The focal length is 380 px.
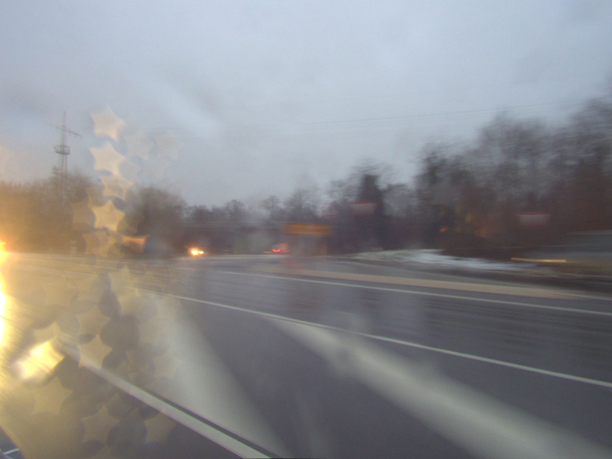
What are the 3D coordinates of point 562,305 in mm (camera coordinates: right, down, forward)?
(5432, 1569, 8447)

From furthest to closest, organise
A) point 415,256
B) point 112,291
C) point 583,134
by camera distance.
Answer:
point 415,256 > point 583,134 > point 112,291

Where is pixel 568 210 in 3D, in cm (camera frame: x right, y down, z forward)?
(1120, -79, 1708)

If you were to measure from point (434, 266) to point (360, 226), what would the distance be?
13.5 metres

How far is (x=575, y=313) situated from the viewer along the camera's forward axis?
747 cm

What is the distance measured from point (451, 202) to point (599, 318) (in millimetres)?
30951

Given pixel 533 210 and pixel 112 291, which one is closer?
pixel 112 291

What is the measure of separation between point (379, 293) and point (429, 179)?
33.6 meters

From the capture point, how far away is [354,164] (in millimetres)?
15987

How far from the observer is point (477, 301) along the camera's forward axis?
9.28 meters

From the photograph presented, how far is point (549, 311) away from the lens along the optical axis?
760 cm

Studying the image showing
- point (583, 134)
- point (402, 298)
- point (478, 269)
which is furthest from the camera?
point (478, 269)

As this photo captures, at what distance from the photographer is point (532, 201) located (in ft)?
58.2

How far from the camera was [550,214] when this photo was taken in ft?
57.2

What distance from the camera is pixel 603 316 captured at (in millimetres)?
7111

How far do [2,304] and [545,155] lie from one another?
20135mm

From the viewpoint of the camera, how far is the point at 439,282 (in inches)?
401

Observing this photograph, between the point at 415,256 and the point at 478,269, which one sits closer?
the point at 478,269

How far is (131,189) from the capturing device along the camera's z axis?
62980mm

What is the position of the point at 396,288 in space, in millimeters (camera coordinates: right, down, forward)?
(2512, 1593, 10818)

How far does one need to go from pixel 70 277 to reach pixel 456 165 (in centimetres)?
2457

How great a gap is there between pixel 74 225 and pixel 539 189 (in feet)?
144
